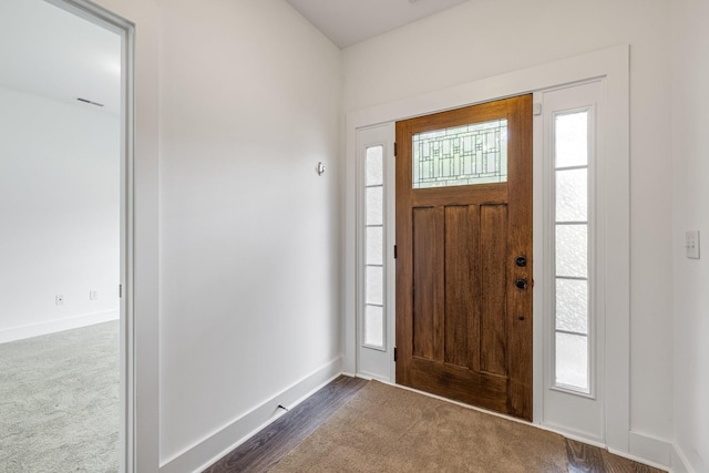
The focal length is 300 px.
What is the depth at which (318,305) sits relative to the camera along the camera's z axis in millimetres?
2639

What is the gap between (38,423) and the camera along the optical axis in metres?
2.04

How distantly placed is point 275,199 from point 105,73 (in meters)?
2.81

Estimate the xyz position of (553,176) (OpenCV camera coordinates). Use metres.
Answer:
(1.29, -0.39, 1.96)

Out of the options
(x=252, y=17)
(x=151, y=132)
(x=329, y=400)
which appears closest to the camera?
(x=151, y=132)

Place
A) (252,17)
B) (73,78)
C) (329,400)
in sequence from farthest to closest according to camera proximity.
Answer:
(73,78) → (329,400) → (252,17)

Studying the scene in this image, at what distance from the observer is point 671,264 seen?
65.4 inches

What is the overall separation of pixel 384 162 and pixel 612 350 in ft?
6.61

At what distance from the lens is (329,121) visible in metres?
2.76

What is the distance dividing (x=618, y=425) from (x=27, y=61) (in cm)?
575

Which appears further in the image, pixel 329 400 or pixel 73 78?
pixel 73 78

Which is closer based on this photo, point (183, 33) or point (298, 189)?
point (183, 33)

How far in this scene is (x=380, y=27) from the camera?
2.58 meters

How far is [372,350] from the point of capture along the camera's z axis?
272 cm

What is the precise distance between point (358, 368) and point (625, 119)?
104 inches

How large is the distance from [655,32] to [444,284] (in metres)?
1.92

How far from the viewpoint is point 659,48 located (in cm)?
169

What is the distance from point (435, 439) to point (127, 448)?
5.44ft

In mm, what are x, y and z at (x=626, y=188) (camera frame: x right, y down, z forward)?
(1569, -275, 1750)

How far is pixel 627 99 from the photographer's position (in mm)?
1745

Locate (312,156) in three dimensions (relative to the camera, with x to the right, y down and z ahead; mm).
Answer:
(-353, -677, 2576)

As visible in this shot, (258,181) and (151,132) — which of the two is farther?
(258,181)

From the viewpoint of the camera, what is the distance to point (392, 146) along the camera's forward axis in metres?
2.61
